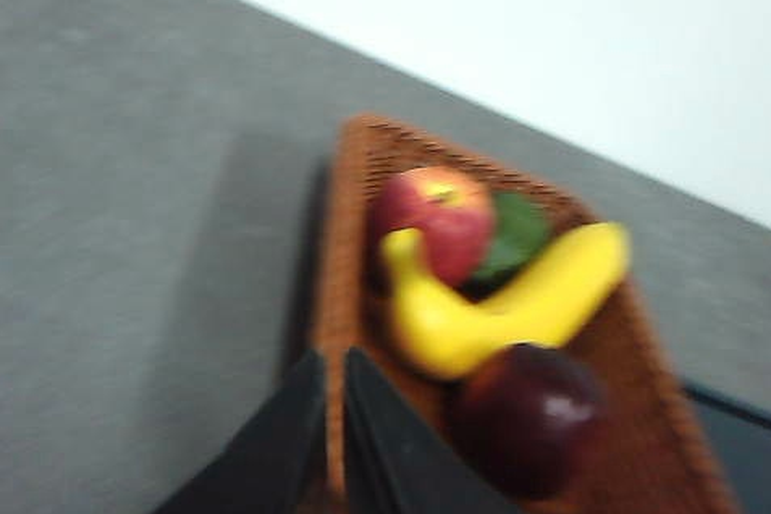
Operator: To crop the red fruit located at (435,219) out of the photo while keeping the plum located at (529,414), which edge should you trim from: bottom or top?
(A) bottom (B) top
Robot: B
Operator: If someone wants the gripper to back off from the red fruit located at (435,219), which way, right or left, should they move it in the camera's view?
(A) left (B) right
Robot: A
